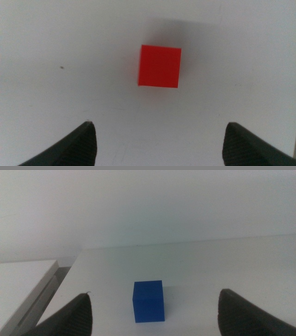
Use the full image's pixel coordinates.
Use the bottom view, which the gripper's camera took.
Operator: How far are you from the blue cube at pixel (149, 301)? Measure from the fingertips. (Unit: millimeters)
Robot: About 223 mm
